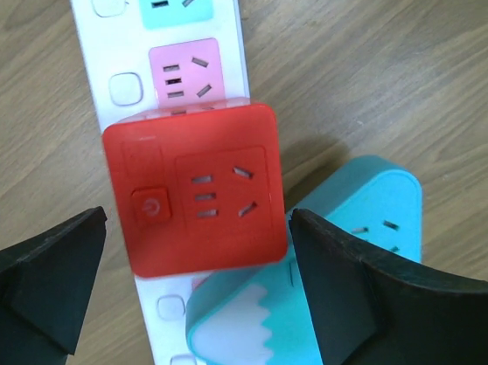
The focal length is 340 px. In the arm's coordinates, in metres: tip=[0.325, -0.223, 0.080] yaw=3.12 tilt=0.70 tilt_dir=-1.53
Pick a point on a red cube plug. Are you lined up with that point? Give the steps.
Red cube plug: at (196, 189)
Going straight down, the gripper lands at: (198, 214)
Gap right in the picture: about 0.003 m
Gap up in the picture: about 0.018 m
Picture right, in the arm's axes = (cos(yaw), sin(yaw)) = (cos(3.12), sin(3.12)) = (-1.000, 0.022)
Picture up, in the arm's axes = (-sin(yaw), cos(yaw)) = (-0.022, -1.000)
Move = gap right * picture right + gap up * picture up = 0.003 * (-1.000, 0.022) + 0.018 * (-0.022, -1.000) = (-0.003, -0.018) m
Target = tip + move = (0.325, -0.223) + (-0.003, -0.018) = (0.322, -0.241) m
Distance to move = sqrt((-0.003)^2 + (-0.018)^2) = 0.018 m
Lined up (within 0.02 m)? 0.018 < 0.02, so yes
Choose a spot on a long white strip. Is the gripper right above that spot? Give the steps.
Long white strip: at (117, 50)
Going straight down, the gripper lands at: (198, 214)
Gap right in the picture: about -0.041 m
Gap up in the picture: about 0.073 m
Picture right, in the arm's axes = (cos(yaw), sin(yaw)) = (cos(3.12), sin(3.12)) = (-1.000, 0.022)
Picture up, in the arm's axes = (-sin(yaw), cos(yaw)) = (-0.022, -1.000)
Move = gap right * picture right + gap up * picture up = -0.041 * (-1.000, 0.022) + 0.073 * (-0.022, -1.000) = (0.039, -0.074) m
Target = tip + move = (0.325, -0.223) + (0.039, -0.074) = (0.364, -0.297) m
Distance to move = sqrt(0.039^2 + (-0.074)^2) = 0.084 m
Lined up (within 0.02 m)? 0.084 >= 0.02, so no
